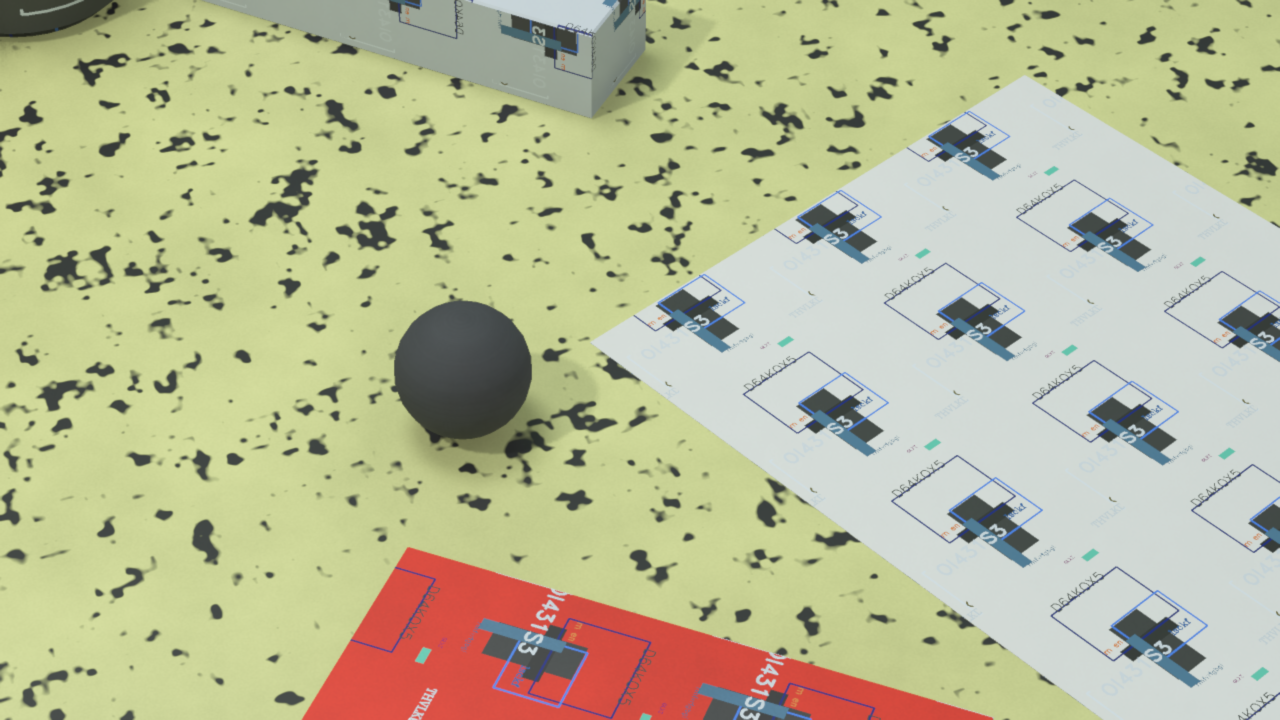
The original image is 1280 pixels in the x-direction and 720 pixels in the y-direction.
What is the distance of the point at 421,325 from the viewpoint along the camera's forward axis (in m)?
0.958

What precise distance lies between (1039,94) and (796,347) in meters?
0.162

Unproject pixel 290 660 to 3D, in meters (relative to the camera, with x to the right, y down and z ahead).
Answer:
(-0.101, 0.087, 0.909)

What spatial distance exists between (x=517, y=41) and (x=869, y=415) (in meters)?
0.200

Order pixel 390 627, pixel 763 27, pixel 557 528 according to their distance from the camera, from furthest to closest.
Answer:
pixel 763 27
pixel 557 528
pixel 390 627

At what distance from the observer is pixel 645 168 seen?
3.534 ft

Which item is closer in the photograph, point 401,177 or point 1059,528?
point 1059,528

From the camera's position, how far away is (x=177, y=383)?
3.265ft

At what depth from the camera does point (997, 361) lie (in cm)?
100.6

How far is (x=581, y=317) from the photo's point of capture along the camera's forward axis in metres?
1.020

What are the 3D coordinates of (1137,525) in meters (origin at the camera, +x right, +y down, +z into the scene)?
(0.151, 0.050, 0.953)

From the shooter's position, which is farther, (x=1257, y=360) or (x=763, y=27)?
(x=763, y=27)

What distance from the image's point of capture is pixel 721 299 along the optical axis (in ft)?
3.370

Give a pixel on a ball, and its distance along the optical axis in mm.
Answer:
(463, 369), 948 mm

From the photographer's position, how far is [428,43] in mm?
1108

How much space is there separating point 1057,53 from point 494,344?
0.282m

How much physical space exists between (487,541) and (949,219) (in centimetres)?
21.4

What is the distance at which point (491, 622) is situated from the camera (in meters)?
0.894
